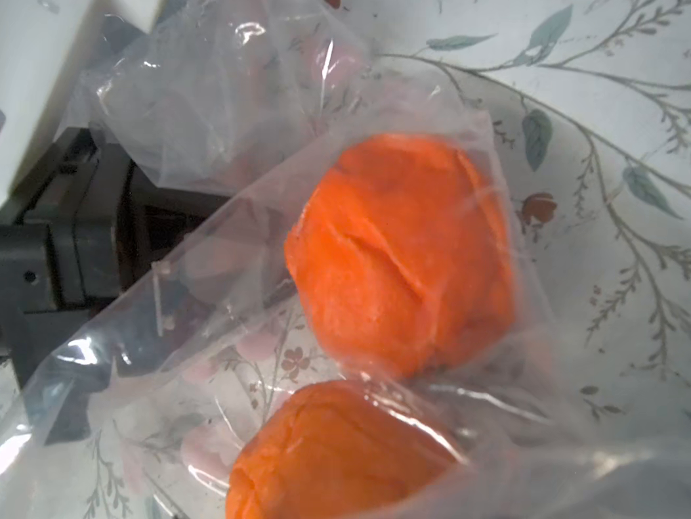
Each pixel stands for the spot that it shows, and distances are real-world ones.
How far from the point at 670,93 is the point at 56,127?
19.8cm

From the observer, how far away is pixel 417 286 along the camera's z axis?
0.116m

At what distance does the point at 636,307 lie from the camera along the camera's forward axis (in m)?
0.143

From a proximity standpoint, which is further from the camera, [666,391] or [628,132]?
[628,132]

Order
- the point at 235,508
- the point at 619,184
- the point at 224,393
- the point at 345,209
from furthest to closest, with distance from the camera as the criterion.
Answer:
the point at 224,393 → the point at 619,184 → the point at 345,209 → the point at 235,508

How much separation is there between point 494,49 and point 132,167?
0.480 ft

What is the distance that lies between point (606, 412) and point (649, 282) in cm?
4.2

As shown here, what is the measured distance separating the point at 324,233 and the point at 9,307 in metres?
0.081

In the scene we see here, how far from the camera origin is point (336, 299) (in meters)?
0.121

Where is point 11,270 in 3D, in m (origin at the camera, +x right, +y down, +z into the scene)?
(-0.079, 0.003, 0.105)

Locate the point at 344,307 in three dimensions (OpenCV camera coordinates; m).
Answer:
(0.000, 0.012, 0.120)

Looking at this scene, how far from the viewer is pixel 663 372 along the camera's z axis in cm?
13.5

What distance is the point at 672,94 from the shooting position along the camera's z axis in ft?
0.518

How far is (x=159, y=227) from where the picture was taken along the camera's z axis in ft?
0.457

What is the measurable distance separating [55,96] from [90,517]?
0.179 metres

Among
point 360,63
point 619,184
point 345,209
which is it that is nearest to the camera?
point 345,209

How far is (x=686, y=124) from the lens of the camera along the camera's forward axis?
153mm

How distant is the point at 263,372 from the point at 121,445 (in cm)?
8.4

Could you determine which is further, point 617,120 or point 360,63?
point 360,63

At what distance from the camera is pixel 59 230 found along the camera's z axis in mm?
107

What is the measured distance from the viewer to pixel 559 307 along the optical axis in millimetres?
151

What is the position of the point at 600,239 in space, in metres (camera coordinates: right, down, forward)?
(0.088, -0.006, 0.153)

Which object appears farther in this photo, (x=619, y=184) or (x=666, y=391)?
(x=619, y=184)
